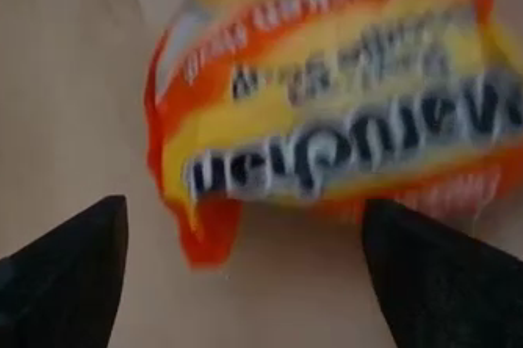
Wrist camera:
**How far is the packet from the end effector fingertips?
a: 2 cm
b: 4 cm**
b

